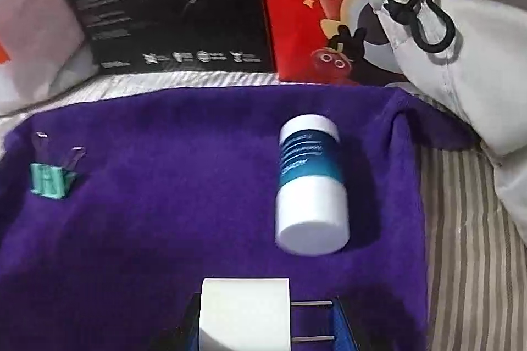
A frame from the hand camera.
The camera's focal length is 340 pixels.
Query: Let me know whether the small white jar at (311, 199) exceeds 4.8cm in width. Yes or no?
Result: No.
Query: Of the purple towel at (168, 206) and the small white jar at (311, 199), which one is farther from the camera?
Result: The purple towel.
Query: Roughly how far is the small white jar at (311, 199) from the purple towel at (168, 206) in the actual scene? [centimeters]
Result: 10.1cm.
